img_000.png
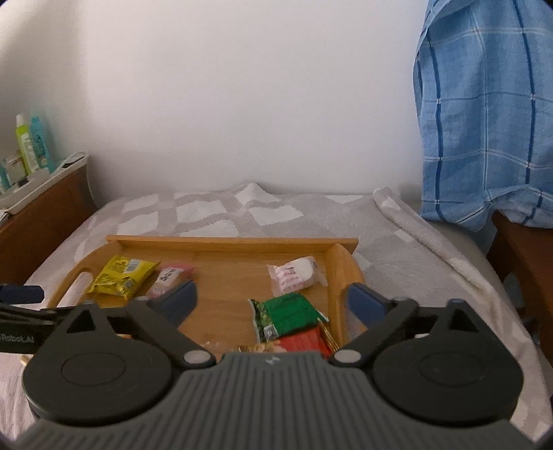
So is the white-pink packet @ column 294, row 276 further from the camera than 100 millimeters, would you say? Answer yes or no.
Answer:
Yes
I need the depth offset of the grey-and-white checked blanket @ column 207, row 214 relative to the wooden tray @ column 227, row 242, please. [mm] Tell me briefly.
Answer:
Just about 131 millimeters.
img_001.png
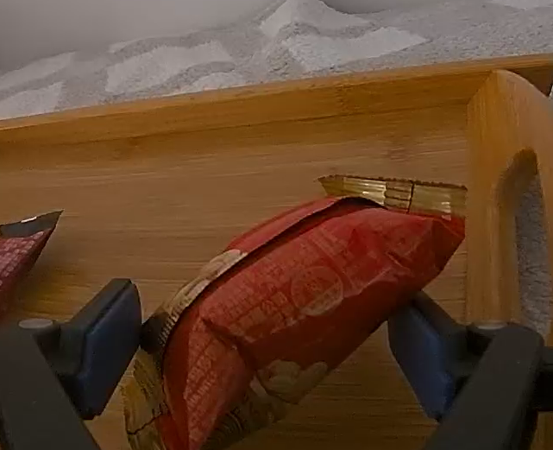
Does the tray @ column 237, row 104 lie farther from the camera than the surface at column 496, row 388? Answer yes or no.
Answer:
Yes
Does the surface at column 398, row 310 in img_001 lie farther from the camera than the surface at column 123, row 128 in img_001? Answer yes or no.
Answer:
No
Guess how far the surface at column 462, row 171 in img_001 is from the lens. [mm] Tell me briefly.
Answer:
Approximately 236 millimeters.
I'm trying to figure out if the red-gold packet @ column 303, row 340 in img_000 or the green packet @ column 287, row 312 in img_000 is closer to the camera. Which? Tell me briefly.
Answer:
The red-gold packet is closer.
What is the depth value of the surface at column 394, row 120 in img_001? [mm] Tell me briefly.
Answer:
Roughly 274 millimeters.
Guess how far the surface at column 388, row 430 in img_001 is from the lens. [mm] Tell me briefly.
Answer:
I'd estimate 158 millimeters.
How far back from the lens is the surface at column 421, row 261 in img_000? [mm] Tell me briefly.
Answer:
306 millimeters.
